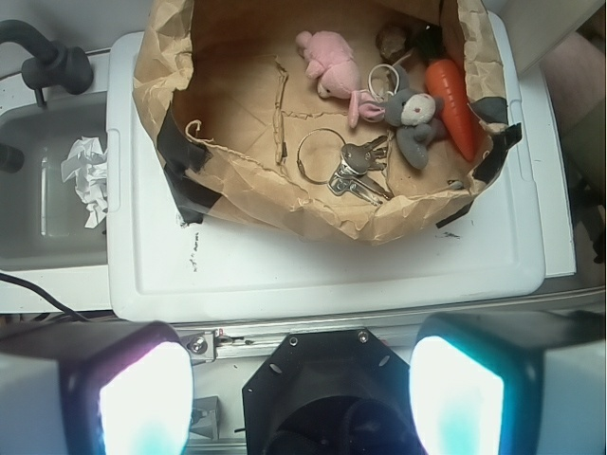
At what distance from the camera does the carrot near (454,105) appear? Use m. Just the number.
0.26
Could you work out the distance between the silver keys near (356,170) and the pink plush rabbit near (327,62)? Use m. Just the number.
0.10
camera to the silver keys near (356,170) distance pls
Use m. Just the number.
0.29
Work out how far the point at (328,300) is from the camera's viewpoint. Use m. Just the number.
0.29
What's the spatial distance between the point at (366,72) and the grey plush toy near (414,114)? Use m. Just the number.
0.08
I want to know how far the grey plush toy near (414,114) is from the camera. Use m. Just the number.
0.25
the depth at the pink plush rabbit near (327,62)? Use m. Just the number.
0.27
